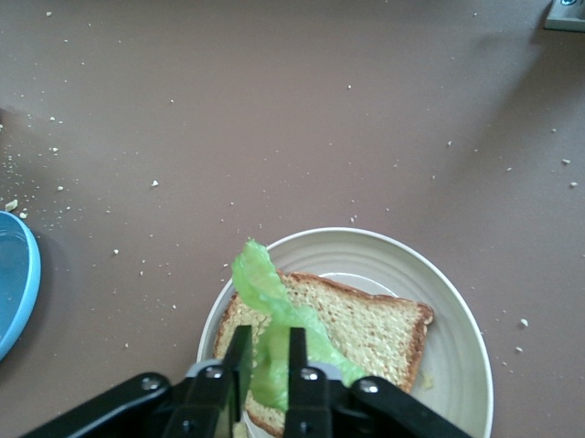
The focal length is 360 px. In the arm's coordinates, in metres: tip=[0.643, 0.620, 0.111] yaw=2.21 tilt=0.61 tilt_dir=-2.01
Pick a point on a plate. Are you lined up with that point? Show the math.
Plate: at (362, 259)
Spot straight below the gripper: (271, 349)
Gap right in the image ≈ 0.035 m
Gap up in the image ≈ 0.067 m
Image right, in the arm's axes = (cos(yaw), sin(yaw)) = (cos(2.21), sin(2.21)) = (-0.597, 0.803)
Image up, in the arm's axes = (-sin(yaw), cos(yaw)) = (-0.803, -0.597)
Move = gap right × image right + gap up × image up = 0.035 × (-0.597, 0.803) + 0.067 × (-0.803, -0.597) = (-0.075, -0.012) m
Goal = tip + move = (0.643, 0.620) + (-0.075, -0.012) = (0.568, 0.608) m
Distance to move = √((-0.075)² + (-0.012)²) = 0.076 m
Lined up (within 0.02 m)? 0.076 ≥ 0.02, so no
